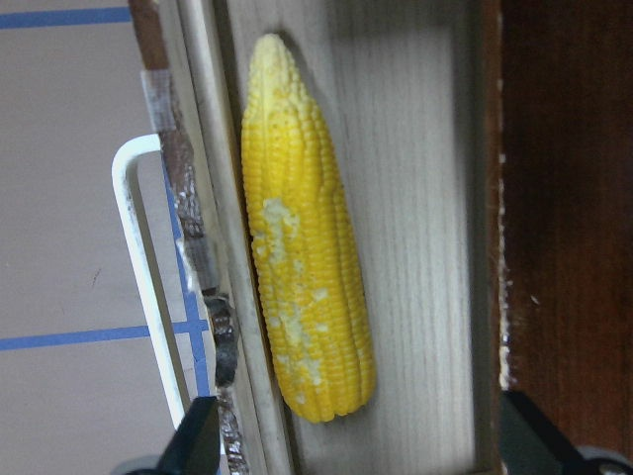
is the camera less than 9.3 centimeters away from the surface at <399, 87>
=> Nope.
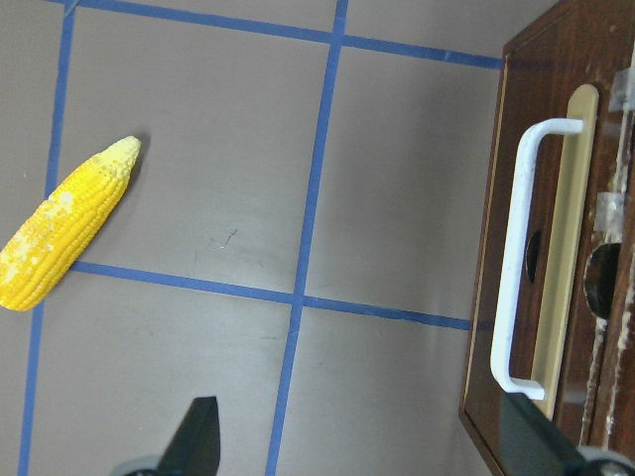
is the camera less than 20 centimeters away from the surface at <444, 183>
=> Nope.
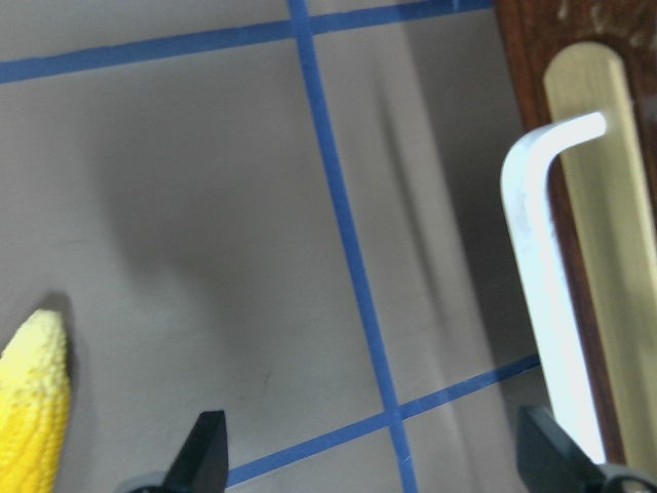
is the camera less than 10 centimeters away from the surface at <115, 155>
=> Nope.
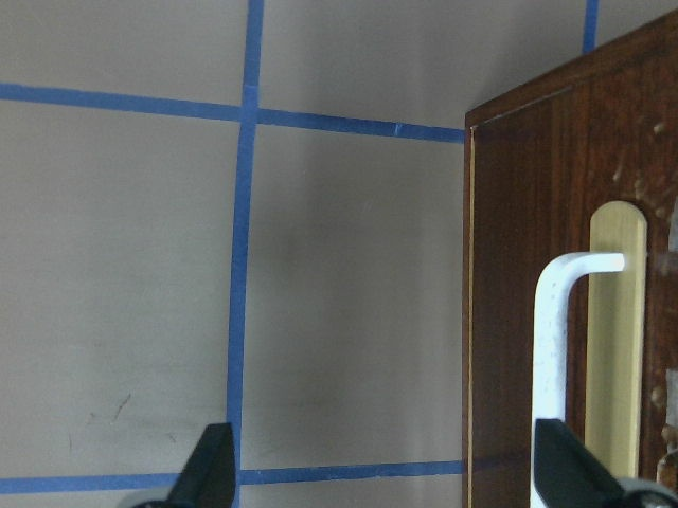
is the camera less than 60 centimeters away from the surface at <328, 453>
=> Yep.
